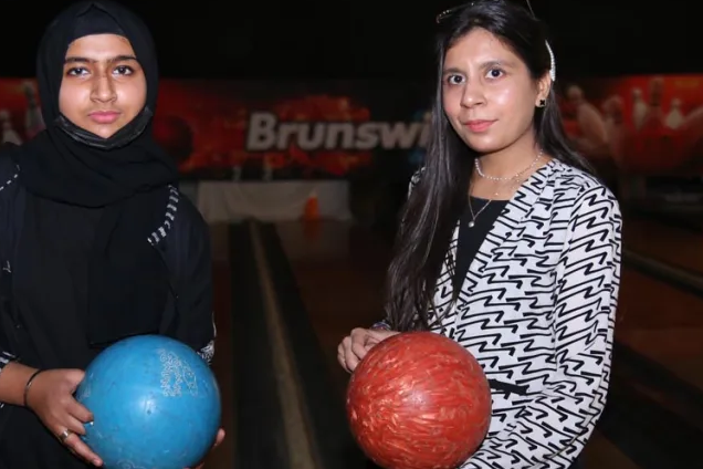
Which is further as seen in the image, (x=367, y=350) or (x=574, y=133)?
(x=574, y=133)

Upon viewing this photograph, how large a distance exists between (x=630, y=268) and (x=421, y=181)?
6680 millimetres

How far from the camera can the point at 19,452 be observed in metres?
1.40

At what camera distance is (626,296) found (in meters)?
6.78

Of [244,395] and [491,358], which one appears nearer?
[491,358]

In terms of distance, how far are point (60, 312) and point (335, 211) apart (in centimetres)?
967

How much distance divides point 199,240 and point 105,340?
0.72 feet

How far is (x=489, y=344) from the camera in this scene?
1390mm

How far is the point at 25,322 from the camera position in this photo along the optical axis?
1398 mm

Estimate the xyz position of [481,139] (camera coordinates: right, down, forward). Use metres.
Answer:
(0.18, -0.13, 1.45)

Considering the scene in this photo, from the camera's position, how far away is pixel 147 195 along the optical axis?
1490 mm

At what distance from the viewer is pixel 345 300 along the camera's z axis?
6545 mm

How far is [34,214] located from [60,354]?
0.64 ft

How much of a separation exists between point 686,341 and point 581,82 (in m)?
6.07

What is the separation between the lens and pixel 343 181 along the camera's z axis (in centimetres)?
1103

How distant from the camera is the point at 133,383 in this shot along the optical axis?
1317 mm

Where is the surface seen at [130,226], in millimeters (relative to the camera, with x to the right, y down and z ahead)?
(-308, -12, 1437)

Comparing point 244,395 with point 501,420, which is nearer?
point 501,420

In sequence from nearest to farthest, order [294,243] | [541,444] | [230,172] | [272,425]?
[541,444] → [272,425] → [294,243] → [230,172]

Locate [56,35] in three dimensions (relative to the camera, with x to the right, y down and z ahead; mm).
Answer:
(-411, -277, 1433)

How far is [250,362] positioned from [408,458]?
3867 millimetres

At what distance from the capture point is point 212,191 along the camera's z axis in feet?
35.4

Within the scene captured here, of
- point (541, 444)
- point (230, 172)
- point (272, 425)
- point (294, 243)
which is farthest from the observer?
point (230, 172)
